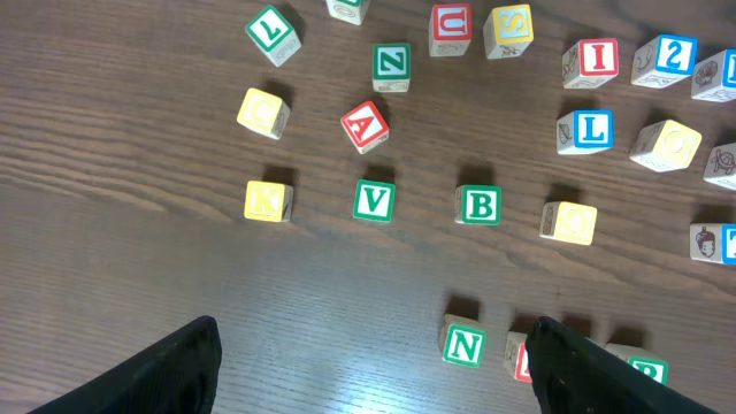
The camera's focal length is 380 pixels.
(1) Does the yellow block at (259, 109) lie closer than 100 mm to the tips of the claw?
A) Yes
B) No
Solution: B
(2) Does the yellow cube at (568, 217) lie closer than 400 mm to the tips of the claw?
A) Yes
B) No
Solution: A
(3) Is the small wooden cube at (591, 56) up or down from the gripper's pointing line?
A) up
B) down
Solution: A
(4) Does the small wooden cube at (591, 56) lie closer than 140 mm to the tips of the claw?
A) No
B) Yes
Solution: A
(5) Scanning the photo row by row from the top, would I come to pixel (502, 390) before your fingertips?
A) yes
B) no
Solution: B
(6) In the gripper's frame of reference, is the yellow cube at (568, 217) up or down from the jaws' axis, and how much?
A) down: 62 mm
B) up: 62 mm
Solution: A
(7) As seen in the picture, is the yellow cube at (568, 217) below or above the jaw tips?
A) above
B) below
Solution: A
